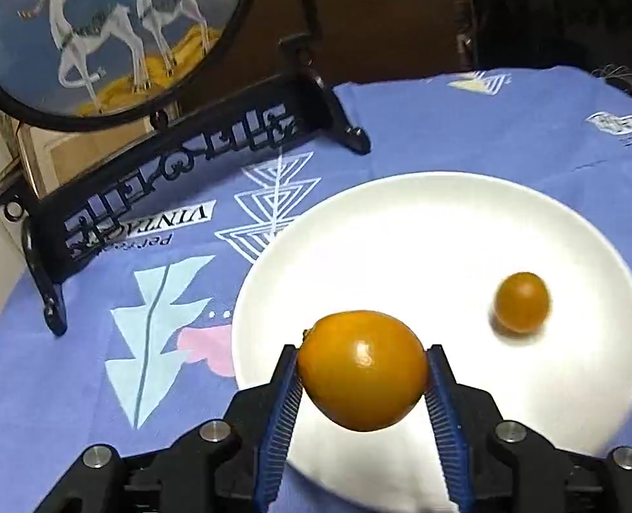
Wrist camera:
> Find the distance between the yellow-orange fruit near (362, 368) and the camera. No need to be exact. Tell me briefly.
Somewhere near 10 cm.
> depth check: point (262, 447) vs point (160, 108), which is farther
Answer in a sentence.
Point (160, 108) is more distant.
> depth of the blue cloth-covered table near (529, 118)
No need to be exact. Answer in a sentence.
That's 41 cm.
> Estimate how far from the lens the small orange fruit near (523, 302) is. No need to be exact. Tell me briefly.
About 20 cm.
> Are the camera and point (58, 67) separated by more than 57 cm? Answer yes or no.
no
> Tell me if the white plate near (581, 247) is beyond 10 cm from the camera. Answer yes or no.
yes
> Point (513, 132) — depth? No need to be exact. Tell me briefly.
40 cm from the camera.
> Where along the depth axis is point (625, 110), counting from the camera? No need to be exact. Answer in a sentence.
It's roughly 39 cm from the lens.
